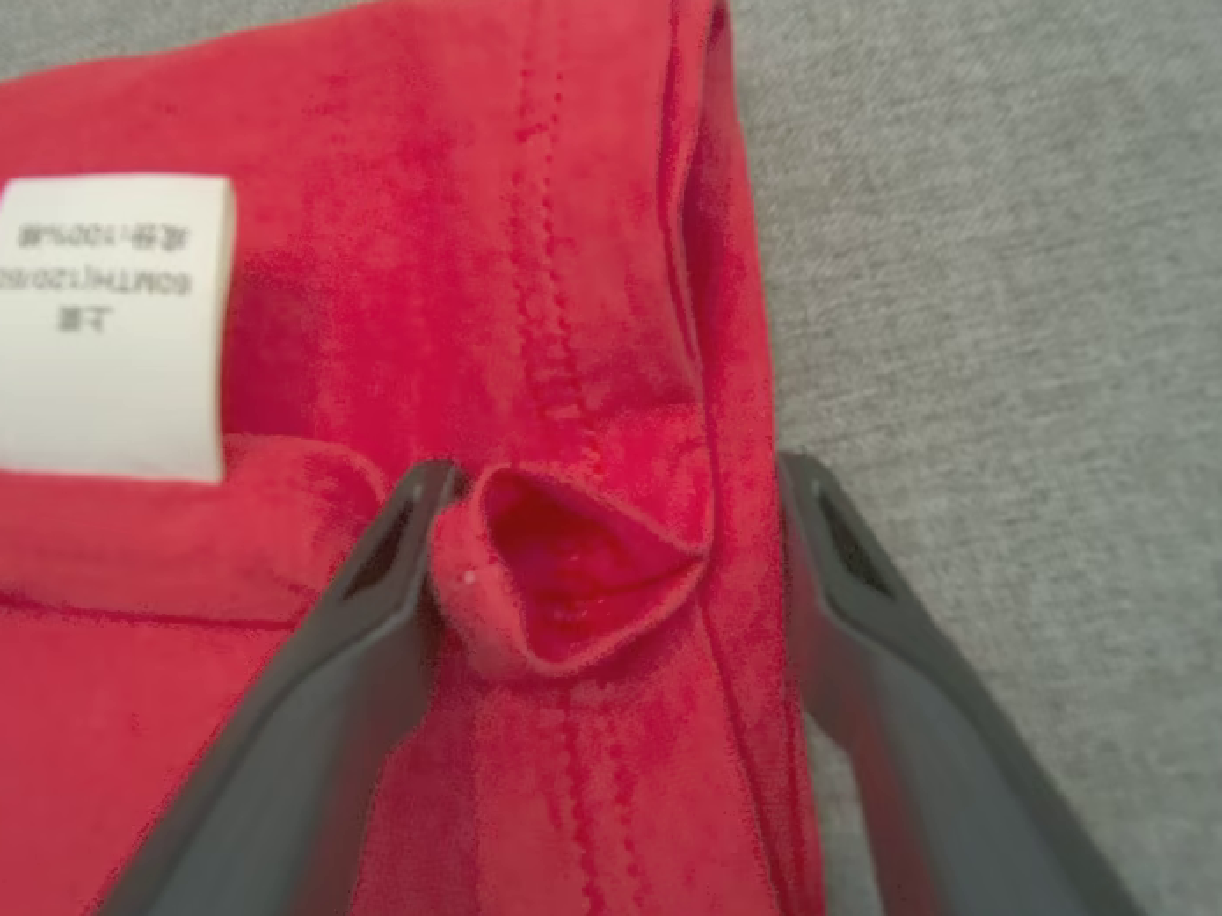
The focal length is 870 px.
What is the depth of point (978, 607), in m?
0.09
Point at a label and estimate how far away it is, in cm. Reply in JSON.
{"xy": [101, 269], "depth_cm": 9.2}
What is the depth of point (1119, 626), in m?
0.09
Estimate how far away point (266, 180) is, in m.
0.11
